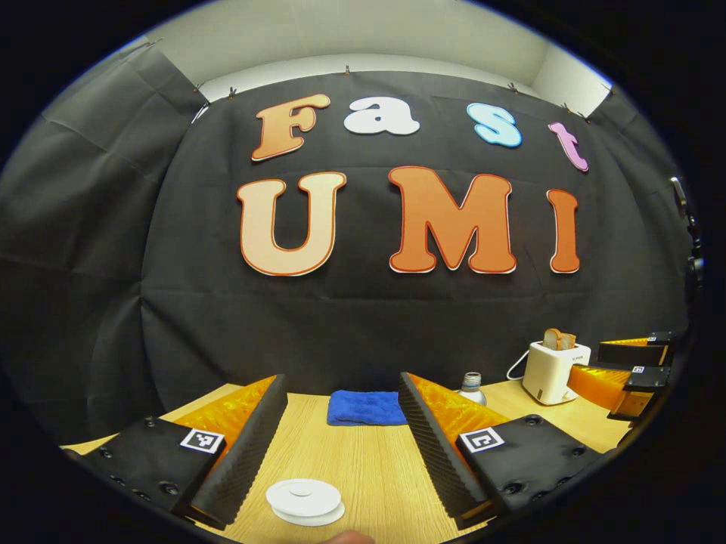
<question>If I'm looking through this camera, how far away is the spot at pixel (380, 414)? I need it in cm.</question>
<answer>45.7 centimetres</answer>
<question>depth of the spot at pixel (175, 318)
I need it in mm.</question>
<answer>546 millimetres</answer>
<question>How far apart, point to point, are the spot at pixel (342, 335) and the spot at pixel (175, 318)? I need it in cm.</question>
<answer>50.8 centimetres</answer>
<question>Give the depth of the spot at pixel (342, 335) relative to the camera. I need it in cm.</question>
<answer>59.0 centimetres</answer>
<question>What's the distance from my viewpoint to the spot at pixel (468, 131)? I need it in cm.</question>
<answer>60.1 centimetres</answer>
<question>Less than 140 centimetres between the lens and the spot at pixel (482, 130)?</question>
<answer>Yes</answer>
